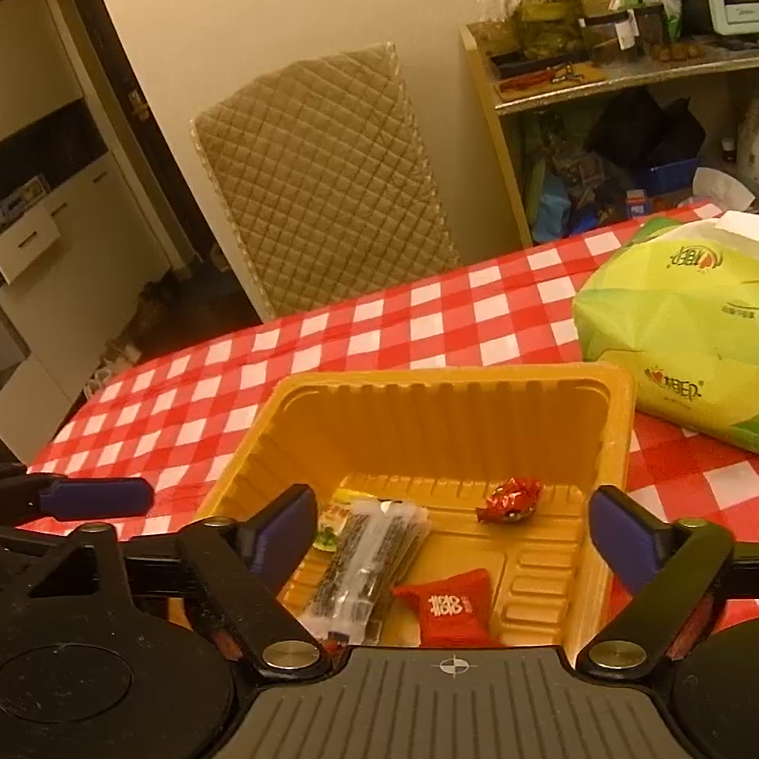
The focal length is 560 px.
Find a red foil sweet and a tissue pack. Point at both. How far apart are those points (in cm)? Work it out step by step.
Red foil sweet: pixel (511, 499), depth: about 28.1 cm
Tissue pack: pixel (708, 330), depth: about 25.3 cm
Difference in the image plane: about 12.9 cm
Depth difference = 28.1 - 25.3 = 2.8 cm
Straight-line distance = sqrt(difference in the image plane^2 + depth difference^2) = sqrt(12.9^2 + 2.8^2) = 13.2 cm
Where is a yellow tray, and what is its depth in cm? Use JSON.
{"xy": [448, 401], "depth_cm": 30.3}
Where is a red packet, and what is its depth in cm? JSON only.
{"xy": [452, 606], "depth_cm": 23.3}
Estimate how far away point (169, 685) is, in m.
0.047
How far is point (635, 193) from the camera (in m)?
1.002
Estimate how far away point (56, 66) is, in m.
2.057
